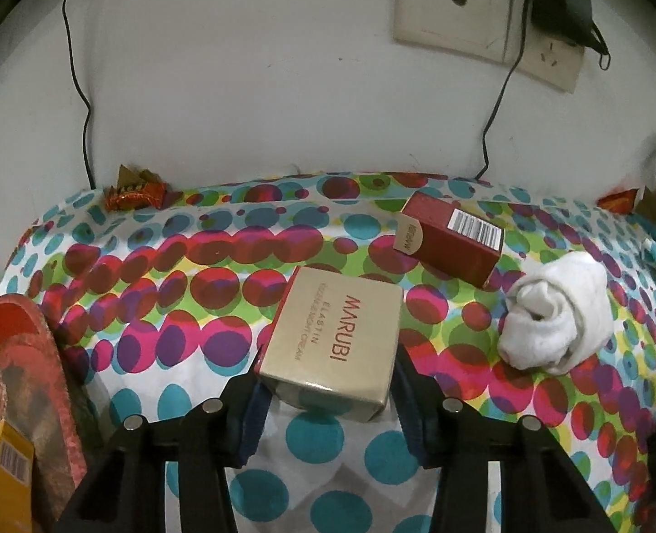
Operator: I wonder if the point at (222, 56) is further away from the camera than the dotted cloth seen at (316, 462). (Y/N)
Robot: Y
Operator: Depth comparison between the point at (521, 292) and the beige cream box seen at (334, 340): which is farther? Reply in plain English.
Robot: Between the point at (521, 292) and the beige cream box seen at (334, 340), the more distant from the lens is the point at (521, 292).
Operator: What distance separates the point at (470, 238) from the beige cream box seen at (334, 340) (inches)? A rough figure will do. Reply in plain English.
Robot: The direct distance between the point at (470, 238) and the beige cream box seen at (334, 340) works out to 4 inches.
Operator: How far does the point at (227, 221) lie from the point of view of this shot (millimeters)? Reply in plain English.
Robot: The point at (227, 221) lies at roughly 194 millimeters from the camera.
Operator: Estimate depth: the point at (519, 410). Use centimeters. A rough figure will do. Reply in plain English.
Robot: The depth of the point at (519, 410) is 10 centimeters.
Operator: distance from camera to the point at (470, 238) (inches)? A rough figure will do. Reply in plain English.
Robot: The point at (470, 238) is at a depth of 5 inches.
